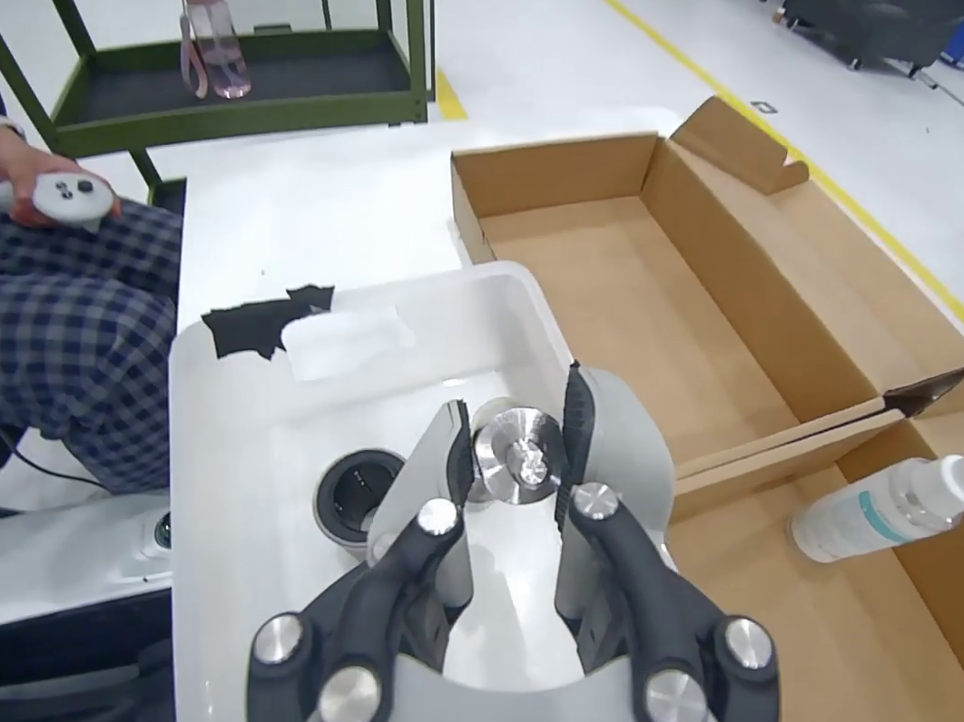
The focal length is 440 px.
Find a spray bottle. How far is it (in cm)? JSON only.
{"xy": [892, 505], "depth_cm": 21.5}
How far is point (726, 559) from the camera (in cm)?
28.2
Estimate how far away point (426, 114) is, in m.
0.844
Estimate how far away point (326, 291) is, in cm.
23.6
